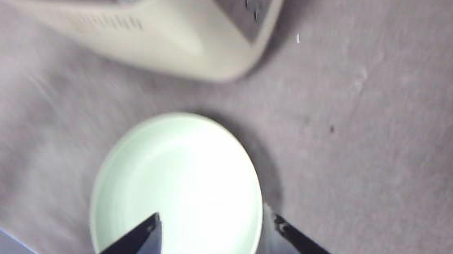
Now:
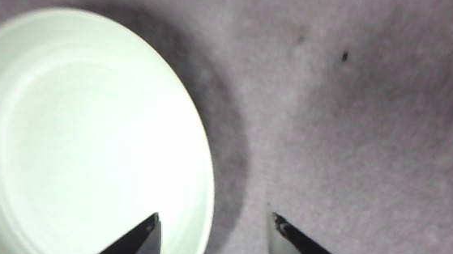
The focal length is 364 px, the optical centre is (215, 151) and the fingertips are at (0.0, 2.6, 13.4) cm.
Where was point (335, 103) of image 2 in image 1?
[328, 155]
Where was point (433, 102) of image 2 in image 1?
[384, 149]
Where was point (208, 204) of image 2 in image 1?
[258, 223]
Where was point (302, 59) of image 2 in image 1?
[308, 133]
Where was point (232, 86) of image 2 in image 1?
[270, 150]
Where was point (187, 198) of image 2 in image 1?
[244, 219]
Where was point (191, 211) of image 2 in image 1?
[246, 230]
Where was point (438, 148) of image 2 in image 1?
[391, 174]
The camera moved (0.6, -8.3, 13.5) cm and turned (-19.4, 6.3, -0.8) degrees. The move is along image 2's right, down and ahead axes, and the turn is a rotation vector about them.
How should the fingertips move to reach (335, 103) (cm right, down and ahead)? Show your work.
In image 1: (328, 155)
Lens distortion: small
Corrected for the turn = (328, 155) rotated by (19.4, -6.3, 0.8) degrees = (291, 30)
Parallax in y = 30 - 103 = -73 px
Pixels from centre = 30 - 151 = -121 px
Depth = (focal length · move down - pixels from centre · move ahead) / parallax = (364 · (-8.3) - (-121) · 13.5) / (-73) = (-3021.2 - (-1633.5)) / (-73) = -1387.7 / (-73) = 19.0 cm
Right of the camera = (x - centre x) · depth / focal length = (335 - 215) · 19.0 / 364 = 6.3 cm
Down from the camera = (y - centre y) · depth / focal length = (103 - 151) · 19.0 / 364 = -2.5 cm
Offset = (right, down, depth) - fingertips = (6.3, -2.5, 19.0) - (0.0, 2.6, 13.4) = (6.3, -5.1, 5.6) cm
Would the fingertips close on that exact spot? no
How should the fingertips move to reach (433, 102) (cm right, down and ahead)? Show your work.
In image 1: (384, 149)
Lens distortion: small
Corrected for the turn = (384, 149) rotated by (19.4, -6.3, 0.8) degrees = (346, 26)
Parallax in x = 346 - 433 = -87 px
Pixels from centre = 346 - 215 = 131 px
Depth = (focal length · move right - pixels from centre · move ahead) / parallax = (364 · 0.6 - 131 · 13.5) / (-87) = (218.4 - 1768.5) / (-87) = -1550.1 / (-87) = 17.8 cm
Right of the camera = (x - centre x) · depth / focal length = (433 - 215) · 17.8 / 364 = 10.7 cm
Down from the camera = (y - centre y) · depth / focal length = (102 - 151) · 17.8 / 364 = -2.4 cm
Offset = (right, down, depth) - fingertips = (10.7, -2.4, 17.8) - (0.0, 2.6, 13.4) = (10.7, -5.0, 4.4) cm
Would the fingertips close on that exact spot? no
